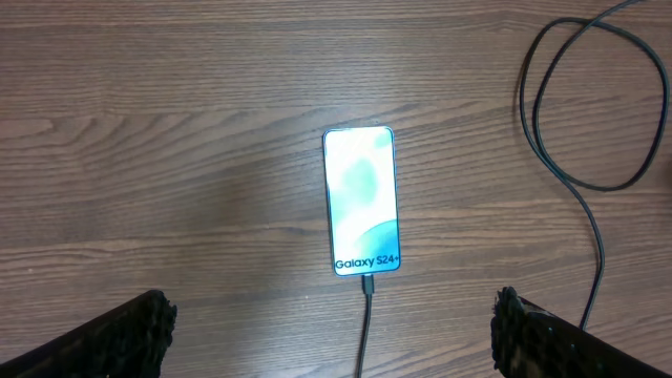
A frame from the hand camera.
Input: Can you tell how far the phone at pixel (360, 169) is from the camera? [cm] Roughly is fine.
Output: 37
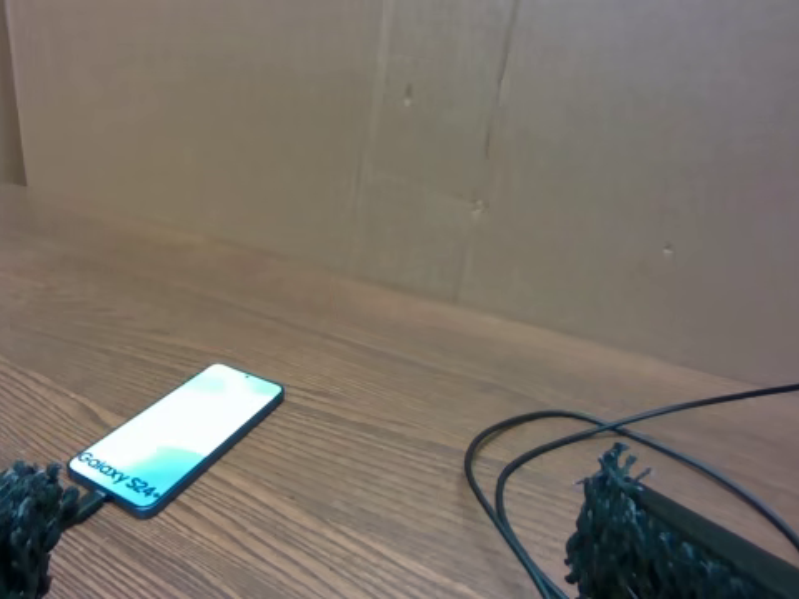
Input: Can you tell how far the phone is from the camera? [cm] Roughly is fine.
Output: 37
